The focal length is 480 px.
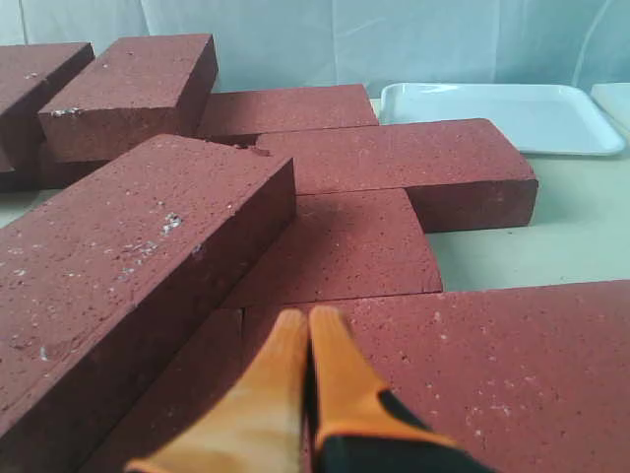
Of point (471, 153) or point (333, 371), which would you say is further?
point (471, 153)

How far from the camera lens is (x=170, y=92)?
0.45 m

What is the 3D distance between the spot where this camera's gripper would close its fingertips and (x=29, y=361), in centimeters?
14.8

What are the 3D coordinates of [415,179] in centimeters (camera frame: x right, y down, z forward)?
(8.5, -3.0, 40.1)

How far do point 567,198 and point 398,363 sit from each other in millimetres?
293

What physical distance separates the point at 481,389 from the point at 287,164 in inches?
7.24

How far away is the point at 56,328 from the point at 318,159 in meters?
0.27

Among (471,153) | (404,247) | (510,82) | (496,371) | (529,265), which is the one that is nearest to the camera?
(496,371)

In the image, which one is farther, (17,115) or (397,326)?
(17,115)

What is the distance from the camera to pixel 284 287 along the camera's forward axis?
0.993 feet

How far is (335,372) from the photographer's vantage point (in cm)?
8.6

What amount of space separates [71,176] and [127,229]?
0.27 m

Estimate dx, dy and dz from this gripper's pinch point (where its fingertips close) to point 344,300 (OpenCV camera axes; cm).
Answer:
(1.9, 1.9, 17.3)

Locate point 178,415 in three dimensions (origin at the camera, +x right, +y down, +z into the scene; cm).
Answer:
(-6.5, 9.6, 23.6)

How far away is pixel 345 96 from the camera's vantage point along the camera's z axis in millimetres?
555

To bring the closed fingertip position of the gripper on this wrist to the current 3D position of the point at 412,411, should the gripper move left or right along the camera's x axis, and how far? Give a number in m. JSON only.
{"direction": "right", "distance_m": 0.048}

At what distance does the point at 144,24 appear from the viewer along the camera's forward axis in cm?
64.0

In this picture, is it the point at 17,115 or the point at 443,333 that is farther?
the point at 17,115

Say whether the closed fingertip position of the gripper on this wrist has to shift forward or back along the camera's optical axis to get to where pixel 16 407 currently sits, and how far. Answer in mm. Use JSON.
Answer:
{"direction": "forward", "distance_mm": 66}

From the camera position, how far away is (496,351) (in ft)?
0.85

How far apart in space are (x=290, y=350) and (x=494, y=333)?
0.685 feet

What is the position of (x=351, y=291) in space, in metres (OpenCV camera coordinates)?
(0.024, 0.046, 0.299)

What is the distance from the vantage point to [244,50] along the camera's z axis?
66.2 cm

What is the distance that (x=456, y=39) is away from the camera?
0.66 metres

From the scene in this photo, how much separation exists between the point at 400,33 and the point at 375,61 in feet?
0.16

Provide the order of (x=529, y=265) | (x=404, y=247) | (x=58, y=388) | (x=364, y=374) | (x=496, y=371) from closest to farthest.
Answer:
(x=364, y=374), (x=58, y=388), (x=496, y=371), (x=404, y=247), (x=529, y=265)

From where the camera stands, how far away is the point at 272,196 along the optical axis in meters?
0.32
